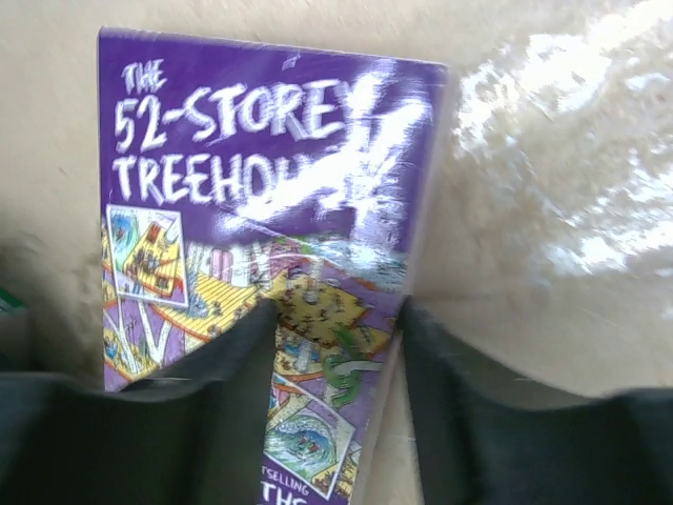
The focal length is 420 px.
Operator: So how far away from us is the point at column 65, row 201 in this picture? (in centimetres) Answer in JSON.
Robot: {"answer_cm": 20.0}
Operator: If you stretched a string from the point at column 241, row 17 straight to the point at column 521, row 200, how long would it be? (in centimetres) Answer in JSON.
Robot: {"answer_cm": 11.5}
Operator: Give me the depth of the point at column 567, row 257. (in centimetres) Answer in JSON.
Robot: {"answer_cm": 12.5}
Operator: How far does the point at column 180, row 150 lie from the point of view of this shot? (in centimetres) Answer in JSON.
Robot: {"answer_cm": 14.0}
